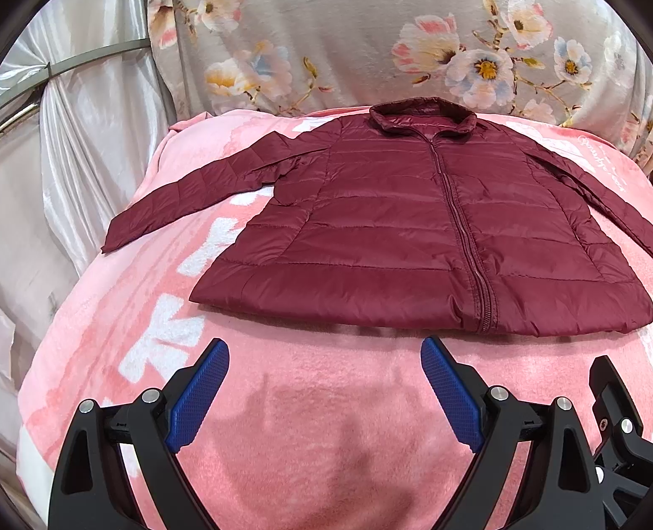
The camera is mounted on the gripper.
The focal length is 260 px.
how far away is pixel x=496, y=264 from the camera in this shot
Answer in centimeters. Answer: 19
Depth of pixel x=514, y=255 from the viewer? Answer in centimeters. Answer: 20
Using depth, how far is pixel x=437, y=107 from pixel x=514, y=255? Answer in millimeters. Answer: 458
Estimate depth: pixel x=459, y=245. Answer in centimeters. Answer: 22
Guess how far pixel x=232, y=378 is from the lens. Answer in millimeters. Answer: 188
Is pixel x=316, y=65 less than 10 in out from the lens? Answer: no
